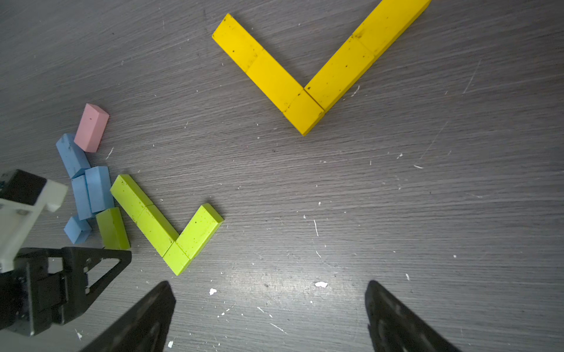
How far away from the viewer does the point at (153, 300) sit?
about 80 mm

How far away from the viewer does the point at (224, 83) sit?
about 239 mm

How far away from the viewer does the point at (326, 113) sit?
about 205 mm

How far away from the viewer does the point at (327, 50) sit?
about 203 mm

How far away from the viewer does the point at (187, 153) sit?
about 258 mm

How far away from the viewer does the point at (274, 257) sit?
about 226 mm

